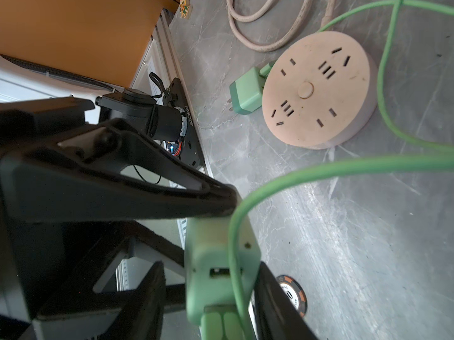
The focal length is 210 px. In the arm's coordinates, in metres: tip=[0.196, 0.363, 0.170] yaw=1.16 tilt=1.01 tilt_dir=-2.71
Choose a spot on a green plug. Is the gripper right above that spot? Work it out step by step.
Green plug: pixel (219, 262)
Spot straight below the gripper: (339, 229)
Offset right in the image ≈ 0.019 m, after correcting for the viewing angle (in raw pixels, the point is left of the landing spot)
Offset up in the image ≈ 0.012 m, after correcting for the viewing angle (in raw pixels, the point is below the landing spot)
Image right, in the arm's axes = (cos(yaw), sin(yaw)) = (cos(1.16), sin(1.16)) = (0.399, 0.917)
Image up, in the arm's axes = (-sin(yaw), cos(yaw)) = (-0.917, 0.399)
Move = offset right * image right + offset up * image up = 0.019 * (0.399, 0.917) + 0.012 * (-0.917, 0.399) = (-0.003, 0.022) m
New position = tip + move = (0.196, 0.363) + (-0.003, 0.022) = (0.193, 0.385) m
Length of the move = sqrt((-0.003)^2 + 0.022^2) = 0.022 m
Lined up (within 0.02 m)? 0.022 >= 0.02, so no
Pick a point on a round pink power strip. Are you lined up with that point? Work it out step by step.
Round pink power strip: pixel (318, 90)
Spot straight below the gripper: (339, 229)
Offset right in the image ≈ 0.001 m
Offset up in the image ≈ 0.117 m
Image right, in the arm's axes = (cos(yaw), sin(yaw)) = (cos(1.16), sin(1.16)) = (0.399, 0.917)
Image up, in the arm's axes = (-sin(yaw), cos(yaw)) = (-0.917, 0.399)
Move = offset right * image right + offset up * image up = 0.001 * (0.399, 0.917) + 0.117 * (-0.917, 0.399) = (-0.107, 0.048) m
New position = tip + move = (0.196, 0.363) + (-0.107, 0.048) = (0.089, 0.411) m
Length of the move = sqrt((-0.107)^2 + 0.048^2) = 0.117 m
Lined up (within 0.02 m)? 0.117 >= 0.02, so no
